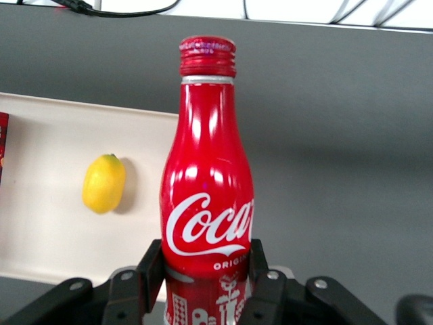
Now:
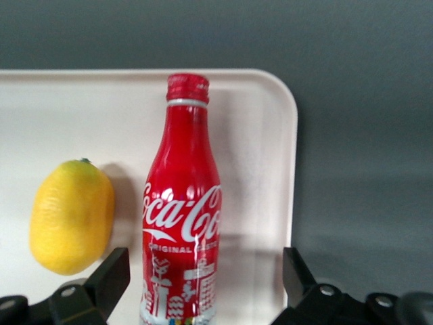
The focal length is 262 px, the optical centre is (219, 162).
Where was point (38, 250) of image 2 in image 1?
[87, 202]
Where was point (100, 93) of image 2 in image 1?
[120, 121]
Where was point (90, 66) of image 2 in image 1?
[115, 104]
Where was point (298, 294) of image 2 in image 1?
on the gripper
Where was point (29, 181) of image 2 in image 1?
[71, 168]
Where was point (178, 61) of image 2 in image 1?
[167, 108]
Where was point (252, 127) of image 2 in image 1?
hidden
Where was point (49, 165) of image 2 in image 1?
[84, 159]
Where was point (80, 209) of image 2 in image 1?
[110, 184]
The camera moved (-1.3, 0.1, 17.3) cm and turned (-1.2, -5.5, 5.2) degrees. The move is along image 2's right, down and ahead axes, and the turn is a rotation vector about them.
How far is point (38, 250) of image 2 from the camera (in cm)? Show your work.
In image 1: (87, 202)
Lens distortion: small
With the camera's turn undone = (87, 202) rotated by (1.2, 5.5, -5.2) degrees = (121, 205)
Parallax in x = 121 − 38 = 83 px
Pixels from centre = 121 − 219 = -98 px
Depth = (focal length × move right − pixels from centre × move ahead) / parallax = (262 × (-1.3) − (-98) × 17.3) / 83 = (-340.6 − (-1695.4)) / 83 = 1354.8 / 83 = 16.3 cm
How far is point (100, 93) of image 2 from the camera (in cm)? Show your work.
In image 1: (120, 121)
Lens distortion: small
With the camera's turn undone = (120, 121) rotated by (1.2, 5.5, -5.2) degrees = (144, 125)
Parallax in x = 144 − 100 = 44 px
Pixels from centre = 144 − 219 = -75 px
Depth = (focal length × move right − pixels from centre × move ahead) / parallax = (262 × (-1.3) − (-75) × 17.3) / 44 = (-340.6 − (-1297.5)) / 44 = 956.9 / 44 = 21.7 cm
